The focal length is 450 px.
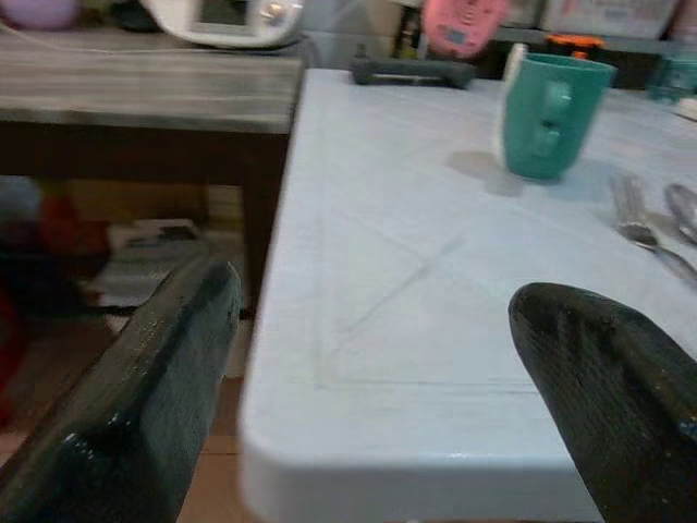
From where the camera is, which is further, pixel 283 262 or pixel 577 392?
pixel 283 262

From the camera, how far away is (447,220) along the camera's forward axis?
0.32m

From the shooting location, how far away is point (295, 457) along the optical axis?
0.516 ft

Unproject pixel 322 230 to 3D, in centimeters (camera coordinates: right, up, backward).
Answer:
(-1.9, 2.1, -29.1)

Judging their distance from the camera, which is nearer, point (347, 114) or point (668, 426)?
point (668, 426)

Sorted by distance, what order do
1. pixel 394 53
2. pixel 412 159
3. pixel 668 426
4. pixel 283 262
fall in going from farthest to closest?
pixel 394 53 → pixel 412 159 → pixel 283 262 → pixel 668 426

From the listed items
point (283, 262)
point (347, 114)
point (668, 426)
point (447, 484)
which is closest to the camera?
point (668, 426)

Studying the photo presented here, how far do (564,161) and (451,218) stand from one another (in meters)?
0.13

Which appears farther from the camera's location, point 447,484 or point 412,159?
point 412,159

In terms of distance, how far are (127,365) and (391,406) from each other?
5.16 inches

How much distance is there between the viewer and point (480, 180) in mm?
383

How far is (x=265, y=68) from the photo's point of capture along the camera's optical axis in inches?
28.86

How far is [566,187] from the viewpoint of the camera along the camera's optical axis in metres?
0.38

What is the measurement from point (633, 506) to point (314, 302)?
0.572 ft

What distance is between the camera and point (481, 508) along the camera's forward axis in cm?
17.3

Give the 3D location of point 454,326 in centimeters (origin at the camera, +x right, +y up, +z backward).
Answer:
(5.1, -3.1, -22.1)

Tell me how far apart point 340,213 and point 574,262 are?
6.19 inches

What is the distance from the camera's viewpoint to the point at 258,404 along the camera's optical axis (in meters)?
0.17

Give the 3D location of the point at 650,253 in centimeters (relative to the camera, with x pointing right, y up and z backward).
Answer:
(20.1, 0.7, -29.6)

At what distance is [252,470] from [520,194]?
0.972 feet

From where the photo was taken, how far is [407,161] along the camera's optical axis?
0.41 meters

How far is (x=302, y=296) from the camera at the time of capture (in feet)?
0.76

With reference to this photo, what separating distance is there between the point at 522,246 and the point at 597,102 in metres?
0.15
